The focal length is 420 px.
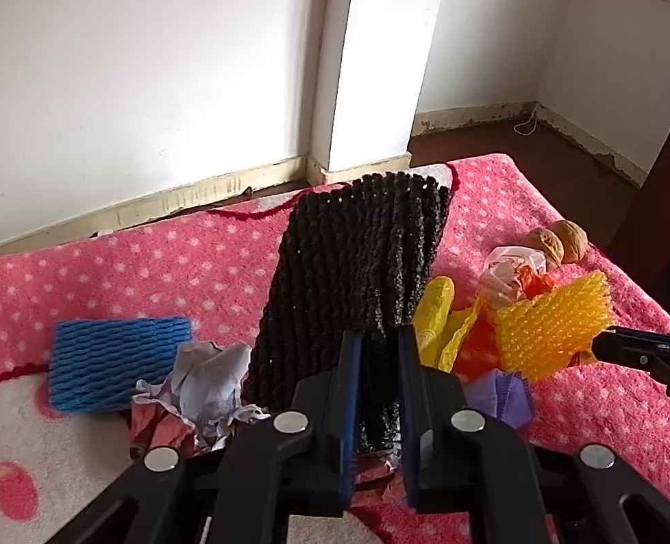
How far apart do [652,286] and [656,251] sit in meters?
0.10

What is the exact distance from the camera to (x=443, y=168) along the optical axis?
0.38m

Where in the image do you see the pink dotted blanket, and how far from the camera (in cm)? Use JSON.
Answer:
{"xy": [616, 432], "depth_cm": 21.2}

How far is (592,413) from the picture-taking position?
22.4 cm

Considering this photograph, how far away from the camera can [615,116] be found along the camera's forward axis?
4.721ft

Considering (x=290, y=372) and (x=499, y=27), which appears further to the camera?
(x=499, y=27)

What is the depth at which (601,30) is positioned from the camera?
1.31 metres

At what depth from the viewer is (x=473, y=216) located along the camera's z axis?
34.8 cm

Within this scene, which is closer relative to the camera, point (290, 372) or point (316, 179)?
point (290, 372)

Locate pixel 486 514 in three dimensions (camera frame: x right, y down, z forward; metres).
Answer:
(0.022, 0.039, 0.055)

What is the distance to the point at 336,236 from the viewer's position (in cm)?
14.6

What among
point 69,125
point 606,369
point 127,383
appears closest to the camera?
point 127,383

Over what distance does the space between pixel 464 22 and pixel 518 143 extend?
0.57 m

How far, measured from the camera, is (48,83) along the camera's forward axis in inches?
25.61

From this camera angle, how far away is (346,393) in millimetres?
94

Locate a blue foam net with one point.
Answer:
[116, 360]

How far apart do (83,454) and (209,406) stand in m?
0.08

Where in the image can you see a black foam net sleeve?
[355, 275]

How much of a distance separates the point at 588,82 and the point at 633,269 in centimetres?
103.5

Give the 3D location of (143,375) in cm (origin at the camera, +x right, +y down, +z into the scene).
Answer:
(-10.3, 5.7, 20.6)
